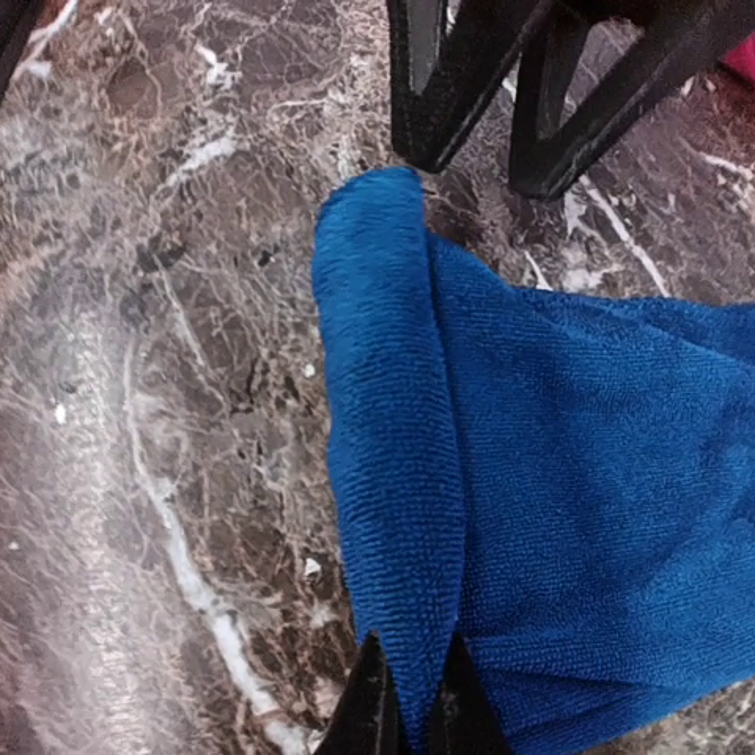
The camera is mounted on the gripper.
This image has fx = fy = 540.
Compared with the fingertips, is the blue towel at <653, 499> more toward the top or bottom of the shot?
top
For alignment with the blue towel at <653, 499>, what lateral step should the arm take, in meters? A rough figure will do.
right by 0.07 meters
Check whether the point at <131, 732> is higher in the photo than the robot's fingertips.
no
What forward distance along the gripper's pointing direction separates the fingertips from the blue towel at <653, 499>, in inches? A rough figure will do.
2 inches
